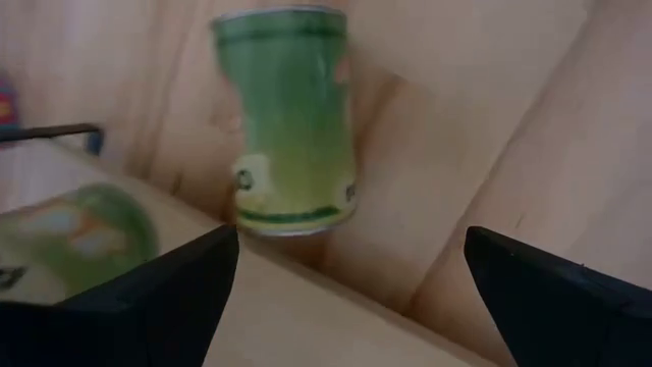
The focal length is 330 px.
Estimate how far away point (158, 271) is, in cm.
7.0
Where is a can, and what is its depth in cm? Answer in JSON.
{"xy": [279, 44], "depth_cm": 13.4}
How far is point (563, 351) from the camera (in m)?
0.07
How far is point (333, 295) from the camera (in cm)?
18.6
